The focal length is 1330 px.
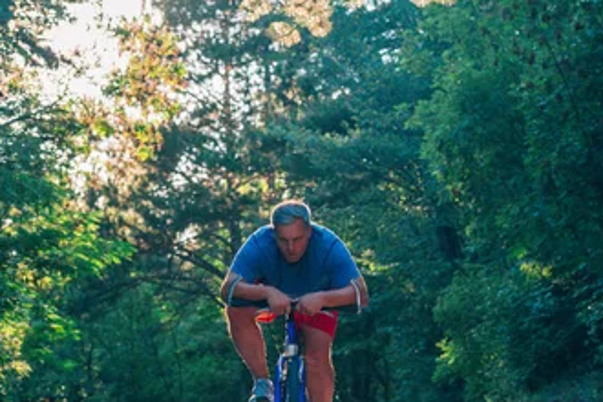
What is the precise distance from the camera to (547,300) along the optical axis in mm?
26668

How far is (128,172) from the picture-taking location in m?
41.8

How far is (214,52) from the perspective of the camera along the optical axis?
154 feet

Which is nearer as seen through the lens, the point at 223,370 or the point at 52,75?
the point at 52,75

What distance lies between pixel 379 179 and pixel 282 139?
4.46m

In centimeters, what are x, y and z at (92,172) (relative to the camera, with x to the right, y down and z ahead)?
(-501, -68, 3179)

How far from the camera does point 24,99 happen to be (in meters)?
26.5

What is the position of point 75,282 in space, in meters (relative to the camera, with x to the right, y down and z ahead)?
(-7.37, 2.65, 43.18)

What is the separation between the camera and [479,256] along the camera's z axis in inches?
1340

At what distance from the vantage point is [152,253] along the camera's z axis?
4480cm

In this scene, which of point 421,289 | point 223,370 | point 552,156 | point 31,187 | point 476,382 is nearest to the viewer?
point 552,156

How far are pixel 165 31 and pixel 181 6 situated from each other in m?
20.3

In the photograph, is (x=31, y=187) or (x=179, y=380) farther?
(x=179, y=380)

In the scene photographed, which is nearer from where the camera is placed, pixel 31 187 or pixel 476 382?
pixel 31 187

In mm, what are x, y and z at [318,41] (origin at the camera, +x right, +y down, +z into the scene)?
(581, -5350, 44739)

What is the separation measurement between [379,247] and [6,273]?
15392mm

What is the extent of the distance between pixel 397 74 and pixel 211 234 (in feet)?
31.7

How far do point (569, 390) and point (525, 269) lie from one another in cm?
246

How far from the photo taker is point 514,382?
2751 centimetres

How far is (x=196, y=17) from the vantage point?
4785 centimetres

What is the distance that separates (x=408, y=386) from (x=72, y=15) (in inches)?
700

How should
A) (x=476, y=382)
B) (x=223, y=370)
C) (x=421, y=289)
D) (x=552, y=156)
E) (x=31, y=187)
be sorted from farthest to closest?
(x=223, y=370) → (x=421, y=289) → (x=476, y=382) → (x=31, y=187) → (x=552, y=156)

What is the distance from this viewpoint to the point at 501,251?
104 ft
